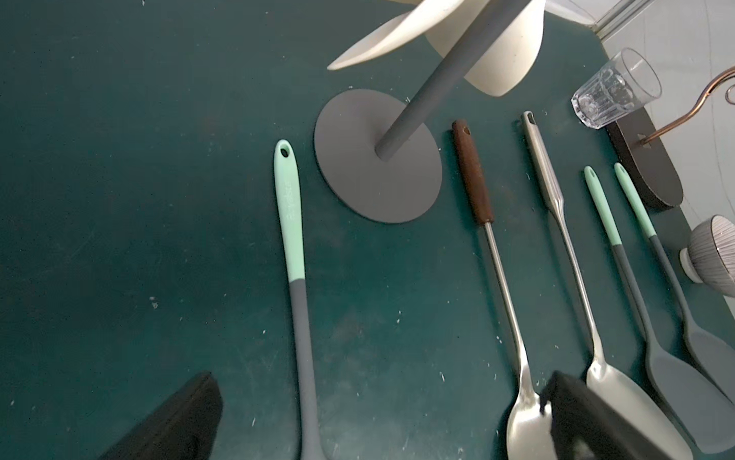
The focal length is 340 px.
- closest between the spot at (380, 421) and the spot at (731, 113): The spot at (380, 421).
- the spot at (195, 340) z-depth: 23.1cm.
- true distance the spot at (66, 237) to the spot at (380, 421): 23.6cm.
